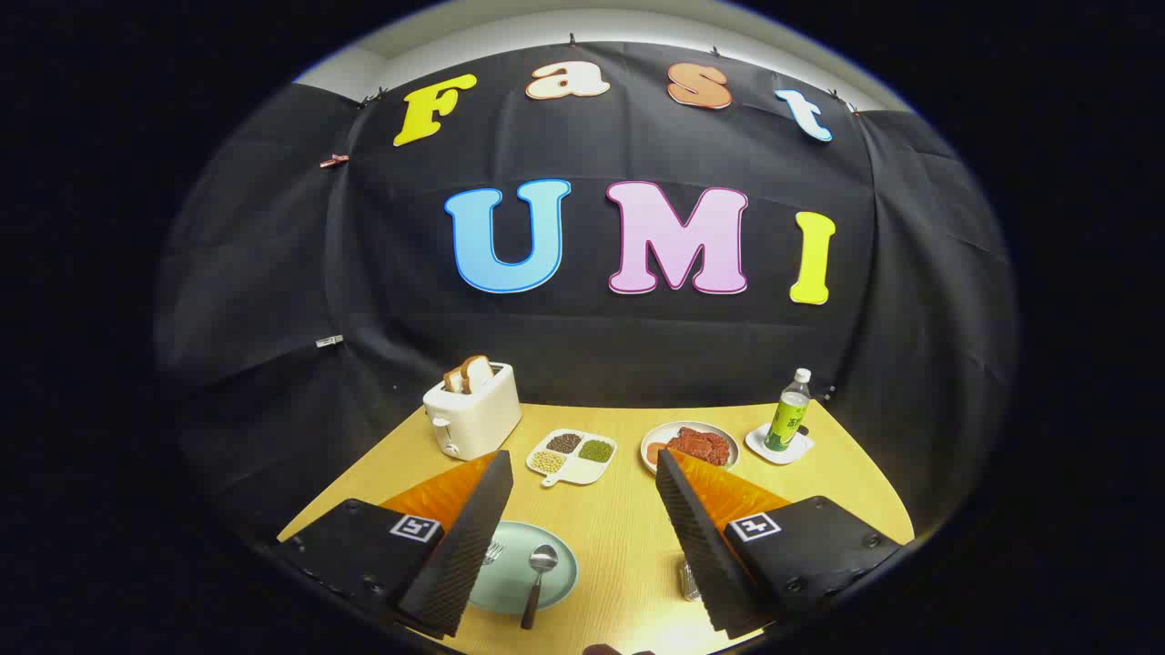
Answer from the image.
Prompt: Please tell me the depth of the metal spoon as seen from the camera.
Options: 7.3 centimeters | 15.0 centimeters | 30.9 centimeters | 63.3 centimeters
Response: 30.9 centimeters

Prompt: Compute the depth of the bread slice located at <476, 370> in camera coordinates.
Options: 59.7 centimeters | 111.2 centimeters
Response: 59.7 centimeters

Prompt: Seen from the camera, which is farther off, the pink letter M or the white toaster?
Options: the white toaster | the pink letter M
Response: the pink letter M

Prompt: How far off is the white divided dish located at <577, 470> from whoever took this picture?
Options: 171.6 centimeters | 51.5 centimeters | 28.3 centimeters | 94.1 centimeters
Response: 51.5 centimeters

